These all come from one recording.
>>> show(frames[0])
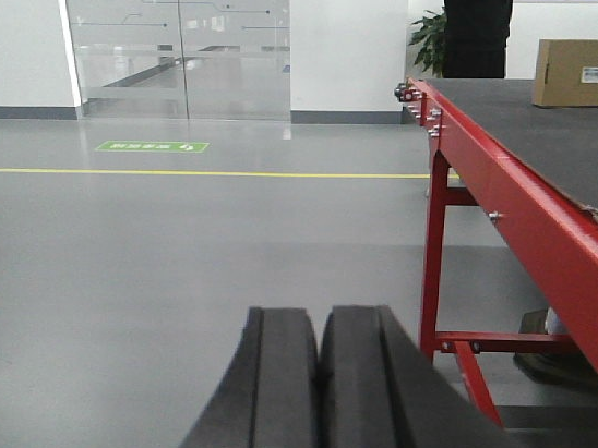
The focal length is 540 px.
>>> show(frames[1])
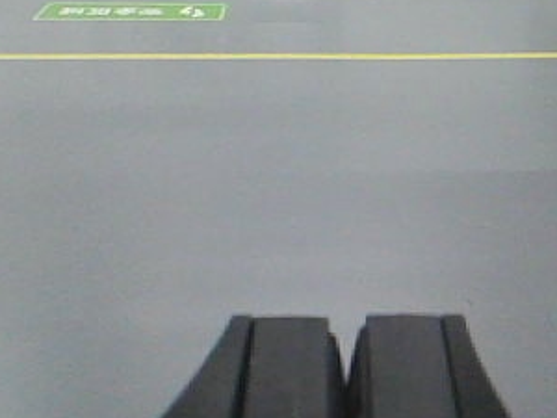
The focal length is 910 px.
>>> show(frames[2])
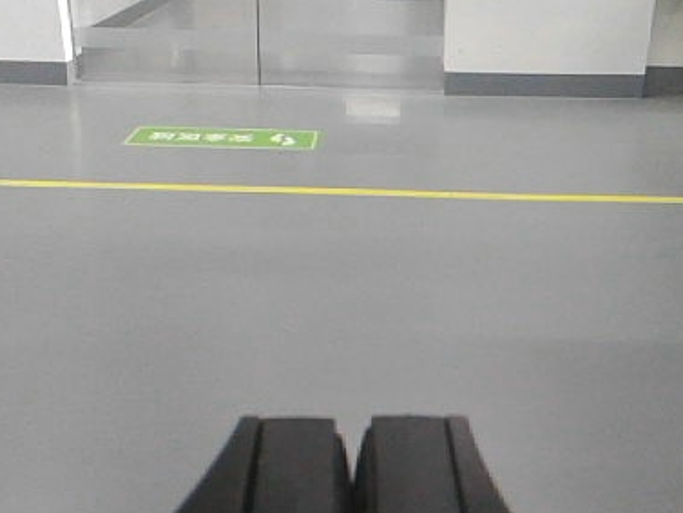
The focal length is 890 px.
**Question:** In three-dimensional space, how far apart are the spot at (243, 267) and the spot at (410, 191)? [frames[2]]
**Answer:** Approx. 0.8 metres

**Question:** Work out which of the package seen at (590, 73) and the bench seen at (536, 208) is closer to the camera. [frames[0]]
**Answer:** The bench

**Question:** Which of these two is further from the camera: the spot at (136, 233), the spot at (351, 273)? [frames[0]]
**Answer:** The spot at (136, 233)

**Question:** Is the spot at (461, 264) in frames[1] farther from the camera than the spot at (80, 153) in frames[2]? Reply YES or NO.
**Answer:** NO

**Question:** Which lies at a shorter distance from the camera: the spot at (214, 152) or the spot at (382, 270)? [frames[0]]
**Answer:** The spot at (382, 270)

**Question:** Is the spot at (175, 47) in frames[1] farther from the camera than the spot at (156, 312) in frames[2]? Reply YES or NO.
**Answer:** YES

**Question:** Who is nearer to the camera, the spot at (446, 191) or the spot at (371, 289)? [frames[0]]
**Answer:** The spot at (446, 191)

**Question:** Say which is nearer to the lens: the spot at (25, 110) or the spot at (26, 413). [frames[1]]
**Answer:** The spot at (26, 413)

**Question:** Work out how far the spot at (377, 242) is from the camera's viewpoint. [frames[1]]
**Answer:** Approx. 2.0 metres

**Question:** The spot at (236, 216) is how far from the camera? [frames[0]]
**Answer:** Approx. 2.6 metres

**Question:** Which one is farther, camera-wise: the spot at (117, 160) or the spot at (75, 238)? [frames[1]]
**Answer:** The spot at (117, 160)

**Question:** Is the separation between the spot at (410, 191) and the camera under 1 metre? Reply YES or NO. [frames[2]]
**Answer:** NO

